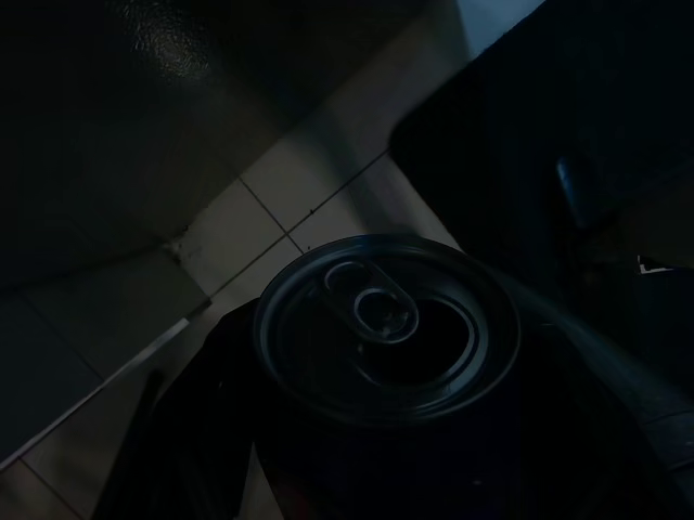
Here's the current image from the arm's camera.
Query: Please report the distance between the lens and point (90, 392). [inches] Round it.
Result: 14 in
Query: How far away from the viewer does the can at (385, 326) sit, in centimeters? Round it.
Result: 8 cm
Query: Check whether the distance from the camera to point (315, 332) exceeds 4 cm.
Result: yes
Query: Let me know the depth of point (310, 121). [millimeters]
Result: 561 mm
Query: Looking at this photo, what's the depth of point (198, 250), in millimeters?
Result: 621 mm
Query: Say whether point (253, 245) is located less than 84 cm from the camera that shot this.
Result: yes
